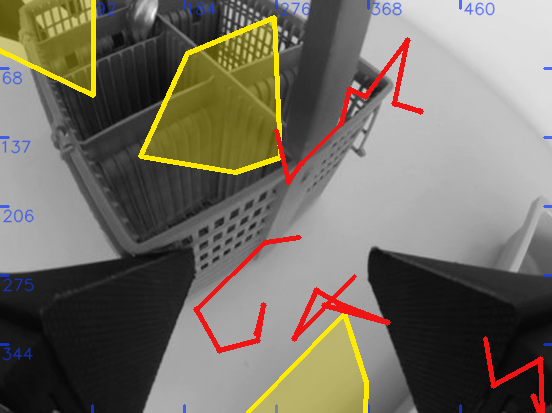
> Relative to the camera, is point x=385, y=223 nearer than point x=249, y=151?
no
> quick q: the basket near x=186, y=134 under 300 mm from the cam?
yes
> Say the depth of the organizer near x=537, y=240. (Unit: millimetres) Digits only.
241
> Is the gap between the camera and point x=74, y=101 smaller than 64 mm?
no
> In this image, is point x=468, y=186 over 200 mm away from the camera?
yes
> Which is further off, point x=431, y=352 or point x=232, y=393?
point x=232, y=393
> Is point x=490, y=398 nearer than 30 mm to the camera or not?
no
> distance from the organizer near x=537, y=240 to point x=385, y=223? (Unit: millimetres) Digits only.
175
